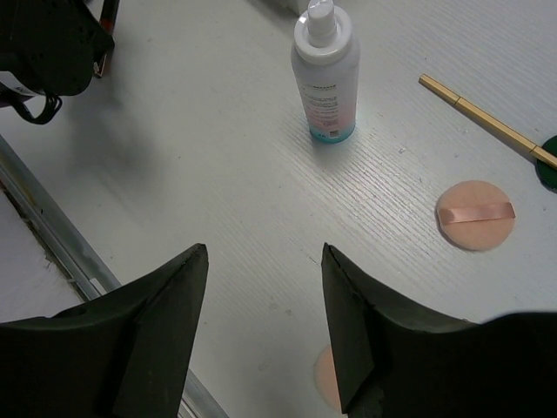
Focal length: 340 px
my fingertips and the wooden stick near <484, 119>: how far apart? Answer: Approximately 25.8 centimeters.
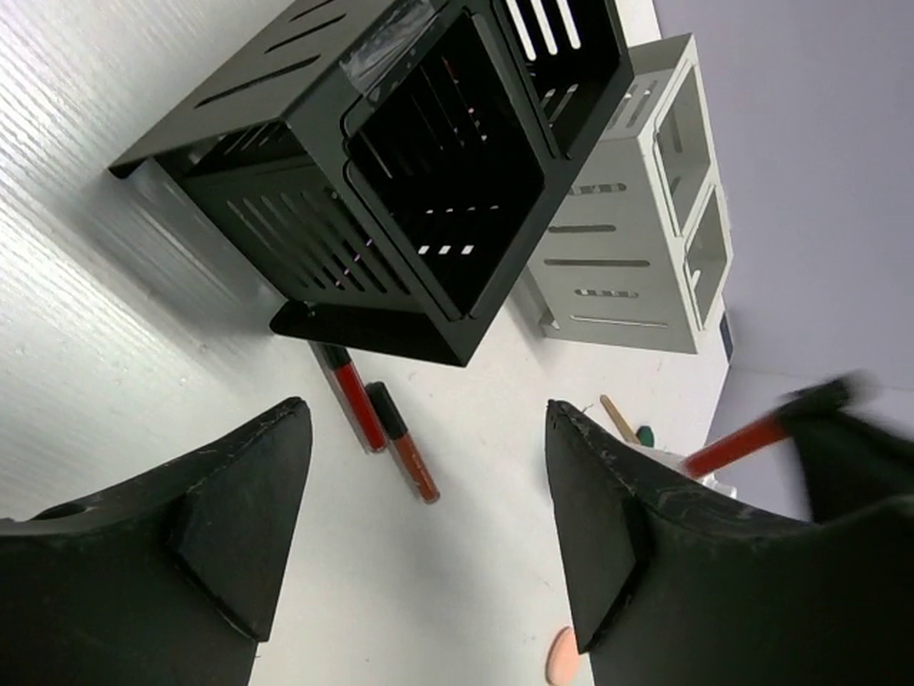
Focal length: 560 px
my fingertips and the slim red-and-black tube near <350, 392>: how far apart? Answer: Approximately 18.1 centimeters.
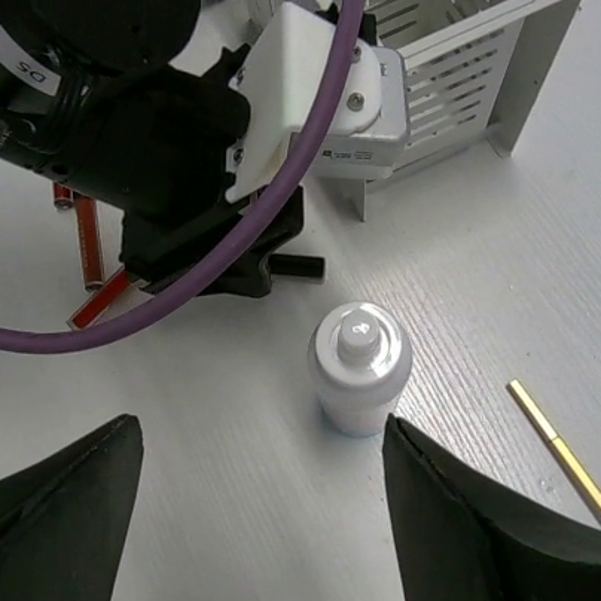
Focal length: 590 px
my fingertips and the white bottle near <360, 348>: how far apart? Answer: Approximately 7.7 centimeters.
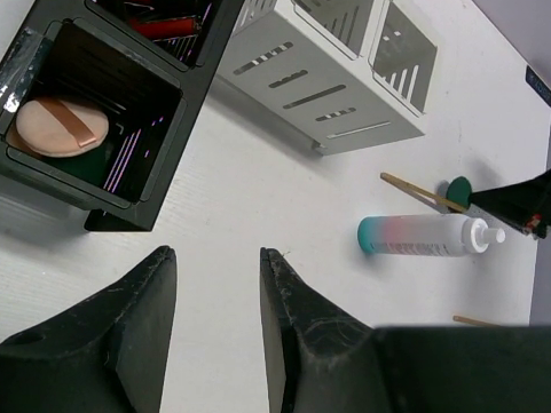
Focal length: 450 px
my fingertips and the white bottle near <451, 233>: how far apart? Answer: Approximately 36.3 centimeters.
